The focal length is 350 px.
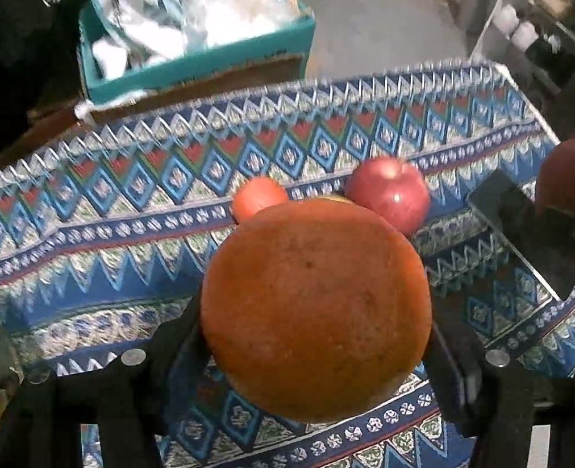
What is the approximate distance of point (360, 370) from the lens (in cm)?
7.7

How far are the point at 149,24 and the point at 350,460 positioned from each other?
57.8 centimetres

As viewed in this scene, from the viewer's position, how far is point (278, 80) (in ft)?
1.738

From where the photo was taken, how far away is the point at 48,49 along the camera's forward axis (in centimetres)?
43.0

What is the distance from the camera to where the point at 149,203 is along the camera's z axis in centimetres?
29.0

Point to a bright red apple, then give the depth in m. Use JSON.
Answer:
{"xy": [390, 192], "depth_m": 0.259}

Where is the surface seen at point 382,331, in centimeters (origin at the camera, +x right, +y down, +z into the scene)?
(2.2, 2.3, 7.8)

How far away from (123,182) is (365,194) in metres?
0.212

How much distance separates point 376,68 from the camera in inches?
38.62

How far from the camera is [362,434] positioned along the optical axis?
0.224m

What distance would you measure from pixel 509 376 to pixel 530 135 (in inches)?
16.39

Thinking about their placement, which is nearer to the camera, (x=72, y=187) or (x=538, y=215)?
(x=538, y=215)

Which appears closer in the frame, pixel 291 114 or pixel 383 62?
pixel 291 114

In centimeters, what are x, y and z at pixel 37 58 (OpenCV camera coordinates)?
(-44.8, -28.8, 43.6)

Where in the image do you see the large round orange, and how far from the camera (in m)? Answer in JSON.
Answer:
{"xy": [316, 309], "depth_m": 0.078}

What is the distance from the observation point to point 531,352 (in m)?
0.246

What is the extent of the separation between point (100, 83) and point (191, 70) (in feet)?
0.419

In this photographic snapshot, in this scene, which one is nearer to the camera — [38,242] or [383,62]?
[38,242]

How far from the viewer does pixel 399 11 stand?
46.40 inches
